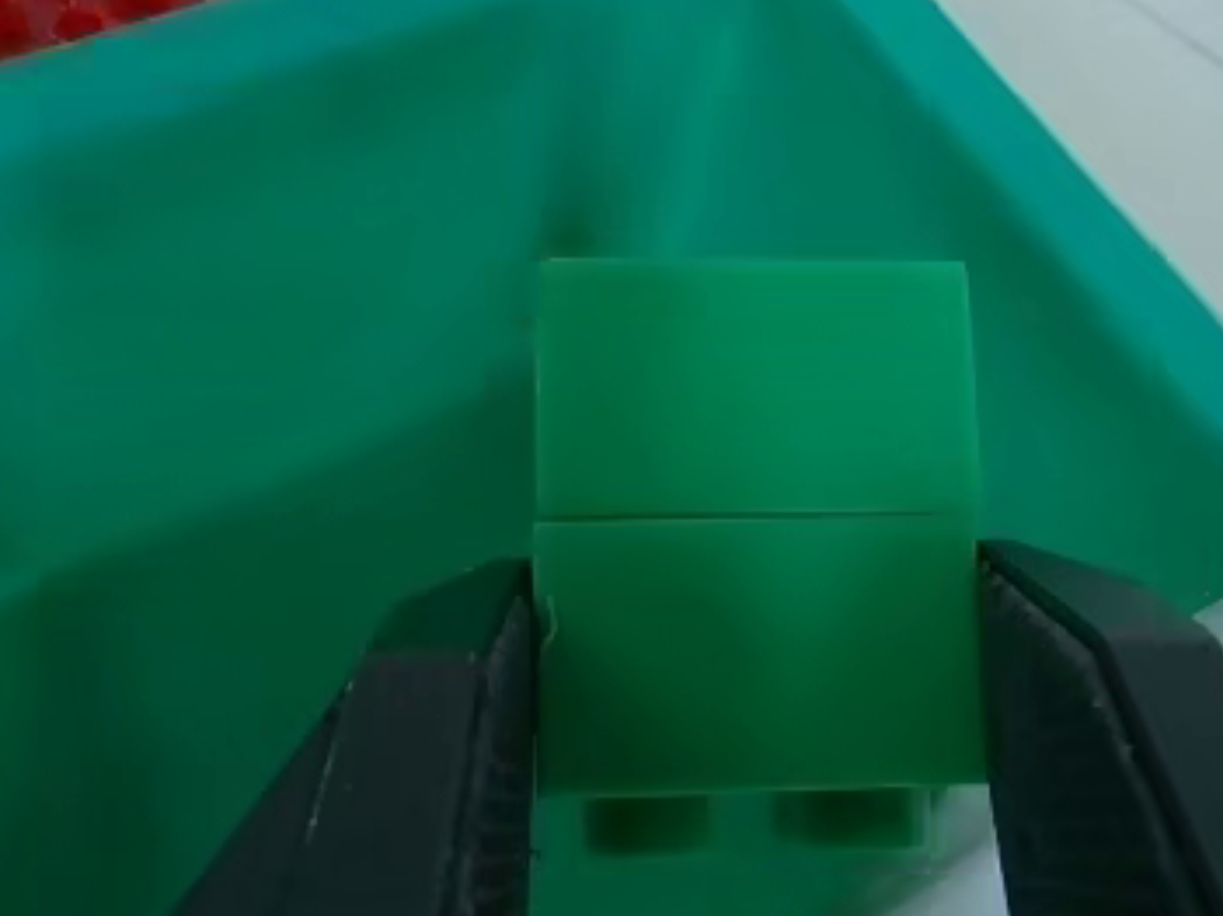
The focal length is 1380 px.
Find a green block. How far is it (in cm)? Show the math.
Position in the image: (757, 562)
Edges: (752, 263), (759, 789)
Apparent size = √((759 - 752)² + (789 - 263)²) = 526 px
Physical size ≈ 3.7 cm
Distance from the camera = focal length · physical size / apparent size = 1380 · 3.7 / 526 = 9.7 cm
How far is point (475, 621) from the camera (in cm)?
8.5
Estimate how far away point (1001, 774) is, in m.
0.09
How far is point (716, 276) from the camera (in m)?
0.10
